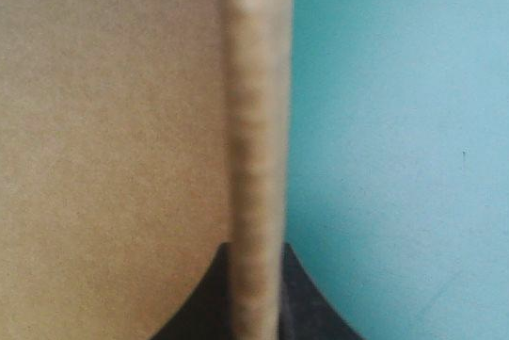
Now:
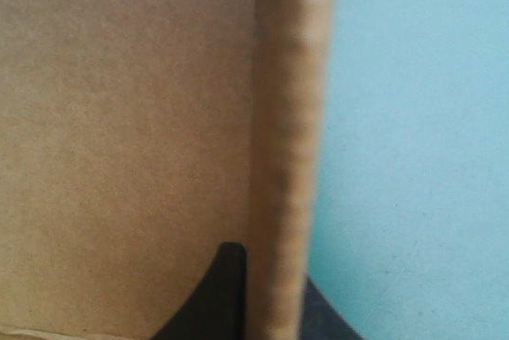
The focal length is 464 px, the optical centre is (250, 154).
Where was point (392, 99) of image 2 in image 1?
[348, 98]
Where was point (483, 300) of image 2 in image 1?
[389, 252]
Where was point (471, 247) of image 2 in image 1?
[388, 212]
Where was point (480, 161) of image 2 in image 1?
[406, 150]
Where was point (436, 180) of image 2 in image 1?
[370, 160]
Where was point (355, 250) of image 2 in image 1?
[301, 204]
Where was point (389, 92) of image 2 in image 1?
[346, 93]
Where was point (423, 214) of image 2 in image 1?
[356, 184]
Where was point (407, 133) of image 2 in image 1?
[355, 124]
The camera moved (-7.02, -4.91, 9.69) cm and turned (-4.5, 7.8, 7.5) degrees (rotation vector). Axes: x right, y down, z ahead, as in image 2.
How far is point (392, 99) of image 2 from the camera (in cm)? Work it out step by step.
Same point in image 1: (348, 98)
Lens distortion: small
Corrected for the turn = (348, 98) rotated by (4.5, -7.8, -7.5) degrees = (274, 54)
Parallax in x = 274 − 392 = -118 px
Pixels from centre = 274 − 250 = 24 px
Depth = (focal length × move right − pixels from centre × move ahead) ÷ parallax = (464 × (-7.02) − 24 × 9.69) ÷ (-118) = (-3257.28 − 232.56) ÷ (-118) = -3489.84 ÷ (-118) = 29.6 cm
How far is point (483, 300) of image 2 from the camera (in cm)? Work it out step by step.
Same point in image 1: (389, 252)
Lens distortion: small
Corrected for the turn = (389, 252) rotated by (4.5, -7.8, -7.5) degrees = (330, 198)
Parallax in x = 330 − 483 = -153 px
Pixels from centre = 330 − 250 = 80 px
Depth = (focal length × move right − pixels from centre × move ahead) ÷ parallax = (464 × (-7.02) − 80 × 9.69) ÷ (-153) = (-3257.28 − 775.2) ÷ (-153) = -4032.48 ÷ (-153) = 26.4 cm
